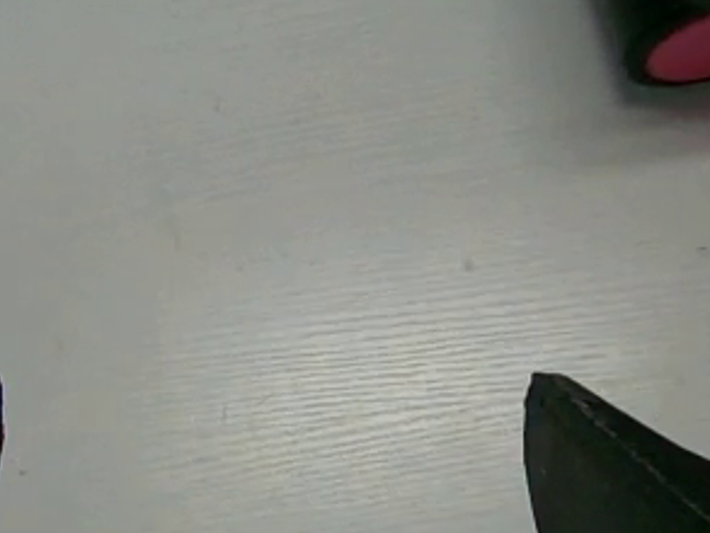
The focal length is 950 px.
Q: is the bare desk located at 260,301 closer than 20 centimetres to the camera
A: no
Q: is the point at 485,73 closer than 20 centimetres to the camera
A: no
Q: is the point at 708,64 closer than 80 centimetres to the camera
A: yes
